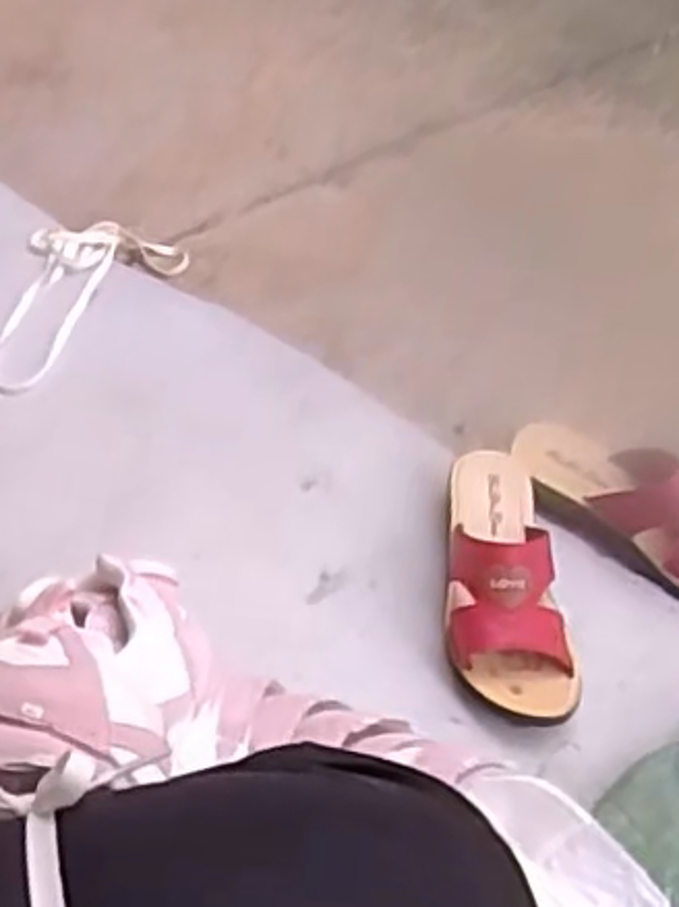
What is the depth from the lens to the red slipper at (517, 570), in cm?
87.7
